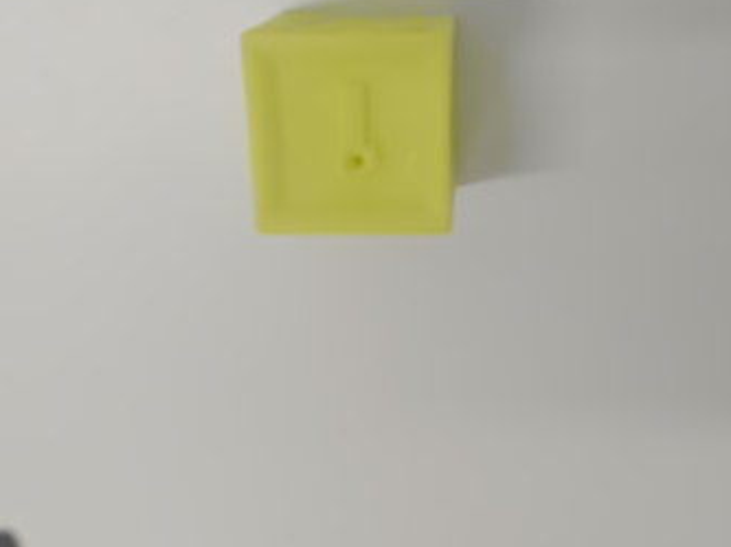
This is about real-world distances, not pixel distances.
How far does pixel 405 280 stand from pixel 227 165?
0.067 m

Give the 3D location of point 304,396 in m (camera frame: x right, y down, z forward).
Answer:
(-0.020, 0.041, 0.376)

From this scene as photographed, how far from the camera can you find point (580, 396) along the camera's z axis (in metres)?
0.367

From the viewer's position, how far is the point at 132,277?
369 mm

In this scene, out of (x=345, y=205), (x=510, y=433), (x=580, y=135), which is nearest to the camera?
(x=345, y=205)

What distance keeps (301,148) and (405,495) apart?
142 mm

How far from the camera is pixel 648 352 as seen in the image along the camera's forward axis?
360 millimetres

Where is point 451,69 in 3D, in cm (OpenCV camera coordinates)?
(2.2, -5.3, 28.9)

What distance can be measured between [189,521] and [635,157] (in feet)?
0.646

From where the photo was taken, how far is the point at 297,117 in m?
0.297

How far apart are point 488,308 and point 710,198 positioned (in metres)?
0.079

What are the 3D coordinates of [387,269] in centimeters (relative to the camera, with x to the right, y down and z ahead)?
(0.7, -0.1, 36.0)

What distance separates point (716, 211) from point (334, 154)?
0.418 ft

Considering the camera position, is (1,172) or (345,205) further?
(1,172)

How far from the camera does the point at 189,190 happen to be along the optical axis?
35.8 centimetres

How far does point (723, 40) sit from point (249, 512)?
0.222 metres

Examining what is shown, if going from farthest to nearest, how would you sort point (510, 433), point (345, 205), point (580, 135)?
1. point (510, 433)
2. point (580, 135)
3. point (345, 205)

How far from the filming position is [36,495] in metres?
0.396

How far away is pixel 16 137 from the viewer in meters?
0.359

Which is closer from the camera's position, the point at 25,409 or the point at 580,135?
the point at 580,135

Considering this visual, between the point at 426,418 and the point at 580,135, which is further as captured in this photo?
the point at 426,418

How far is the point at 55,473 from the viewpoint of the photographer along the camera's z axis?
0.393 metres

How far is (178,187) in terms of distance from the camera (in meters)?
0.358
